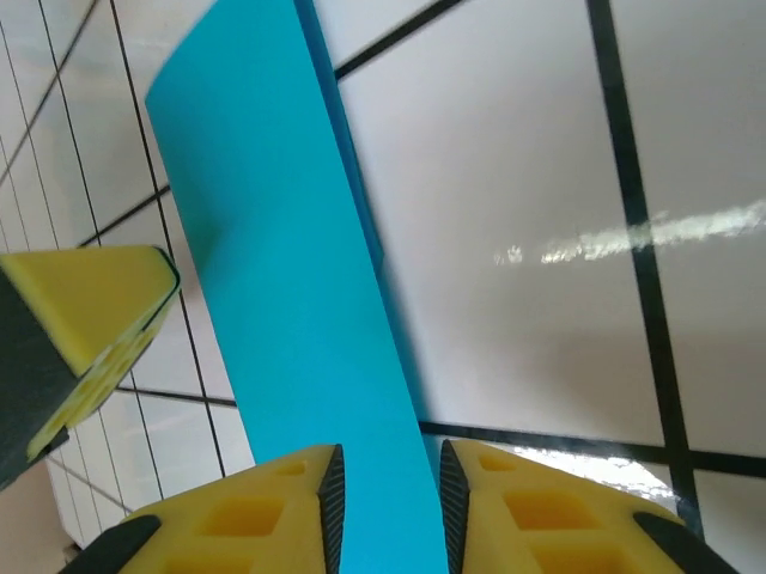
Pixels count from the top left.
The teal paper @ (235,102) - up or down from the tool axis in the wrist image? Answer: up
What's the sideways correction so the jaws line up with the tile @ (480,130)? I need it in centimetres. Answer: 1.9cm right
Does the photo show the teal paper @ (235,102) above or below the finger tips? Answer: above
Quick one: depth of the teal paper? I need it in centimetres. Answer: 16.0cm
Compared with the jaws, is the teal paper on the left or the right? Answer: left
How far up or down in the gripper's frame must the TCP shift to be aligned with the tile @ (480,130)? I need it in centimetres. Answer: 5.8cm up
